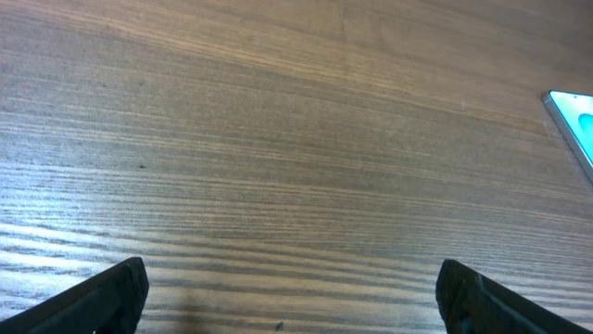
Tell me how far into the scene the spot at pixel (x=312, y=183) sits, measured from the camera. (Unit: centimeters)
17.1 cm.
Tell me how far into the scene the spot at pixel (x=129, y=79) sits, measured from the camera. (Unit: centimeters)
17.1 cm.
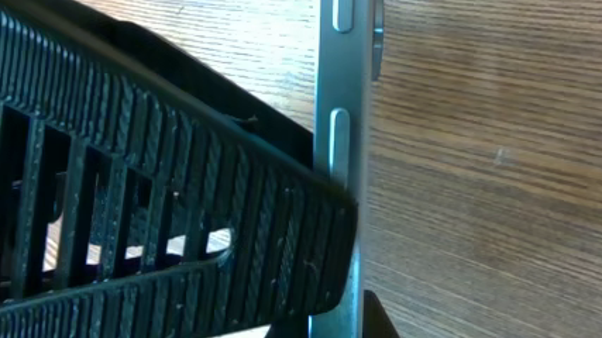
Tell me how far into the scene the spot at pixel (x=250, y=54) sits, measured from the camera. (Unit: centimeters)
23.2 cm.
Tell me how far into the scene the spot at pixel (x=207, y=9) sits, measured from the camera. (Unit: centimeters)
24.8 cm.
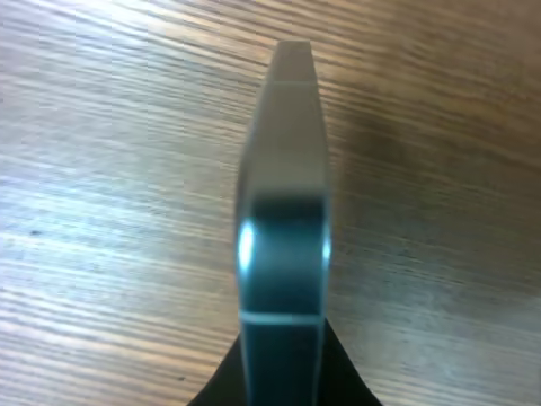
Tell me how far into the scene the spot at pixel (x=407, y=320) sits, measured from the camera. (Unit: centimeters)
17.3 cm.
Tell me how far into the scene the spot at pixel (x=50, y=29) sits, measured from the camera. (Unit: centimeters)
12.9 cm.
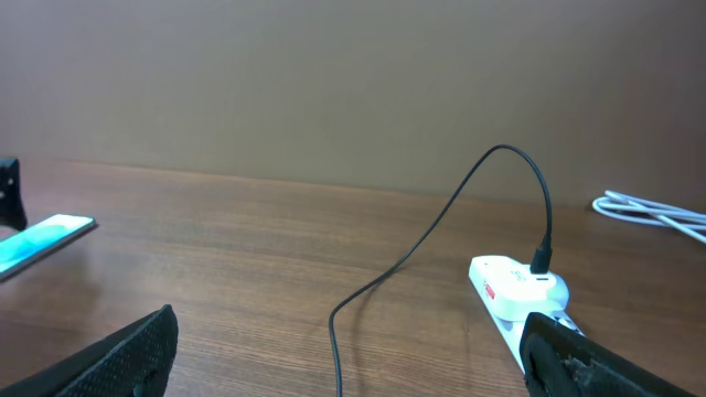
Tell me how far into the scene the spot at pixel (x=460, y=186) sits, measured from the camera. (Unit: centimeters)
59.6 cm.
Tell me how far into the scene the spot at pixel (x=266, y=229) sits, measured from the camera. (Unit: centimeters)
49.9 cm.
